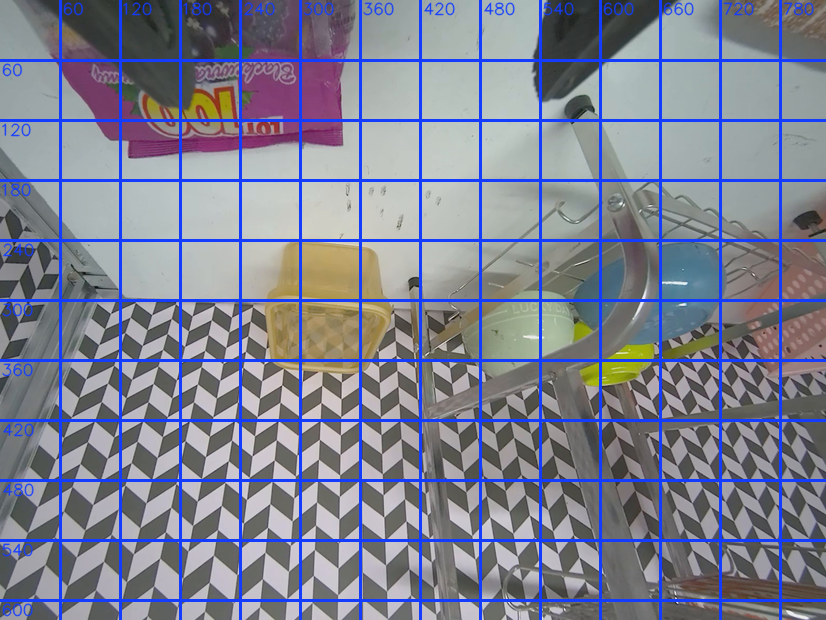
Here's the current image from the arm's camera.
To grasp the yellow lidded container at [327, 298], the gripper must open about 0.108 m.
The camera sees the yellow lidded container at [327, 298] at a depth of 0.303 m.
